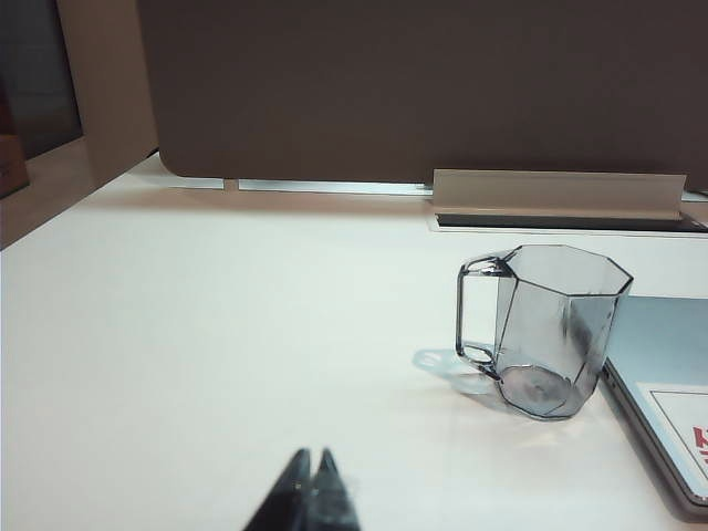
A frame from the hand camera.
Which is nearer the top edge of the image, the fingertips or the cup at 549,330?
The cup at 549,330.
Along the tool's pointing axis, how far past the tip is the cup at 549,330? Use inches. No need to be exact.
8 inches.
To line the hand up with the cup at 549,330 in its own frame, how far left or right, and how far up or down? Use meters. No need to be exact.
Right: 0.12 meters, then down: 0.11 meters.
